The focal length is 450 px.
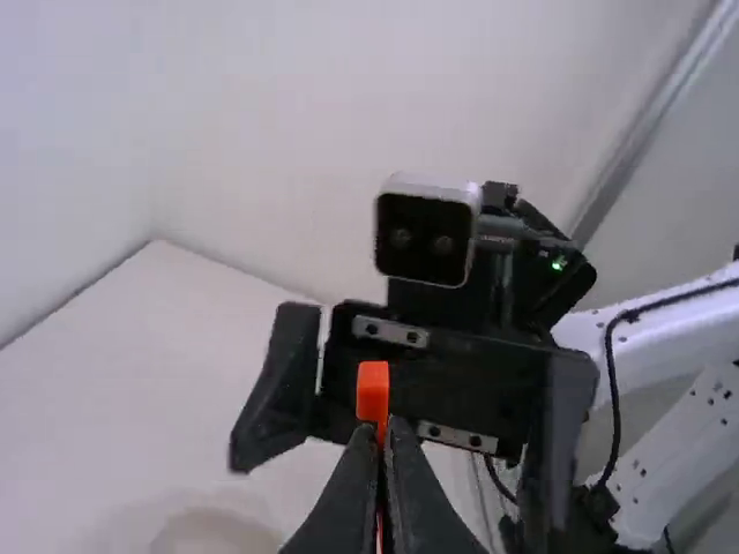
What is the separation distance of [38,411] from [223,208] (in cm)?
51.4

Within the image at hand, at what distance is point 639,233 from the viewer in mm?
850

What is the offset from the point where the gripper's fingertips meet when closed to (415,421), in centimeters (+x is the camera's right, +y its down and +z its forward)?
(1.7, 3.3, 12.2)

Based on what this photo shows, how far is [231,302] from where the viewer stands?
85.6 cm

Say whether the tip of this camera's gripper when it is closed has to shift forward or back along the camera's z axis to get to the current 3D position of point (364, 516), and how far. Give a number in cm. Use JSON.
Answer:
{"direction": "back", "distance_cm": 3.6}

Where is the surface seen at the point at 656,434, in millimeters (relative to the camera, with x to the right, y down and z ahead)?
(265, 147, 427)

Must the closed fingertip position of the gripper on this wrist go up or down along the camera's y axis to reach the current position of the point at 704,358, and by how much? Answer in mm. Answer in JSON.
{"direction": "down", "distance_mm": 24}

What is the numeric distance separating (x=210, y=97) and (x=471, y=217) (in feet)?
2.601

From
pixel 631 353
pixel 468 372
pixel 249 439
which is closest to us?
pixel 249 439

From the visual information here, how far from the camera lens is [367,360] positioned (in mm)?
221

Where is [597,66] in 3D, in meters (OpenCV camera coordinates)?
(0.393, -0.388, 0.804)

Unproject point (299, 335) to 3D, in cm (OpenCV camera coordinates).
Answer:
(-3.3, 2.2, 18.6)

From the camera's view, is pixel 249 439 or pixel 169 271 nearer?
pixel 249 439

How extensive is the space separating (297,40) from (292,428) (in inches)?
30.41

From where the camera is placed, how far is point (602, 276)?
0.908 m

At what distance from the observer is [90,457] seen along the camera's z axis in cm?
48.8

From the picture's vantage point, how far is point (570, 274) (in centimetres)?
27.1

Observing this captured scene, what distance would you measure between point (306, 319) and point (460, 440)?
9.4cm

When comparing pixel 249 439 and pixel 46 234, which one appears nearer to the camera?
pixel 249 439

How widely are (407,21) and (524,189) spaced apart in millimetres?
383

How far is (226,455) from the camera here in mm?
562

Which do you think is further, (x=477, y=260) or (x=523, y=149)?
(x=523, y=149)

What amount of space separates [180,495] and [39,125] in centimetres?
44.0

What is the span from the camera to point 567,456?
0.471 ft

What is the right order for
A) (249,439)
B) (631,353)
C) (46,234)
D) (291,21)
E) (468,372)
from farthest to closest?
1. (291,21)
2. (46,234)
3. (631,353)
4. (468,372)
5. (249,439)

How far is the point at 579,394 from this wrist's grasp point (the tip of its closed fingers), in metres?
0.103

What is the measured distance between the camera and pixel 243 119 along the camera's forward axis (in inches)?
33.07
